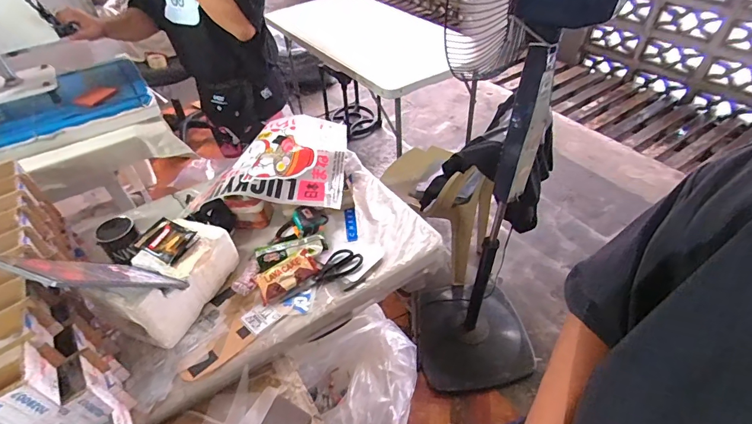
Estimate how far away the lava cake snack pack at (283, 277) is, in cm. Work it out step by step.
Opposite edges: (260, 294), (317, 261)
Actual size parallel to the image plane ≈ 14.1 cm
Apparent size = sqrt((317 - 260)^2 + (294 - 261)^2) = 66 px
Focal length ≈ 400 px
Depth = focal length * actual size / apparent size = 400 * 14.1 / 66 = 85.5 cm
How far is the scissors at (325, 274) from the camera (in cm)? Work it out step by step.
Opposite edges: (284, 296), (362, 265)
Actual size parallel to the image plane ≈ 18.0 cm
Apparent size = sqrt((362 - 284)^2 + (296 - 265)^2) = 84 px
Depth = focal length * actual size / apparent size = 400 * 18.0 / 84 = 85.7 cm
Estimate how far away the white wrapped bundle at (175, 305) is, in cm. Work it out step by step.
Opposite edges: (109, 324), (227, 231)
Actual size parallel to the image plane ≈ 30.2 cm
Apparent size = sqrt((227 - 109)^2 + (324 - 231)^2) = 150 px
Depth = focal length * actual size / apparent size = 400 * 30.2 / 150 = 80.5 cm
